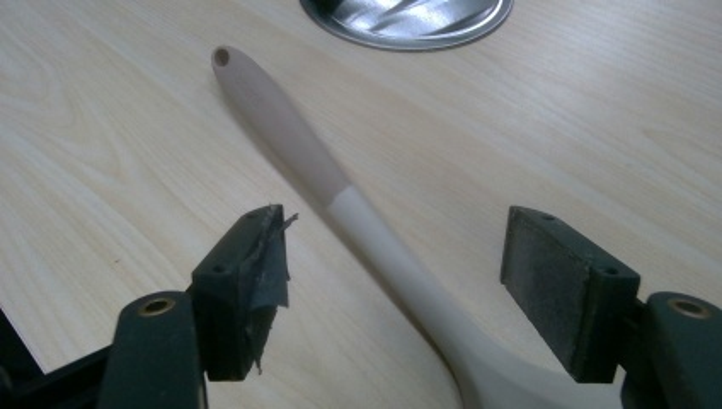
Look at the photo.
camera to the surface at (389,113) distance pls
I need it in cm. No need to be exact. Answer in a sentence.
The surface at (389,113) sits about 19cm away.
Compared with the surface at (567,33), is the surface at (22,304) closer to the camera? Return a boolean.
true
Say the depth of the surface at (349,314). I need it in cm. No need to be exact. Tell me briefly.
14cm.
Distance from the surface at (567,33) to the surface at (389,113)? I need it in cm. No need to be exact. Tell me briefly.
Approximately 13cm.
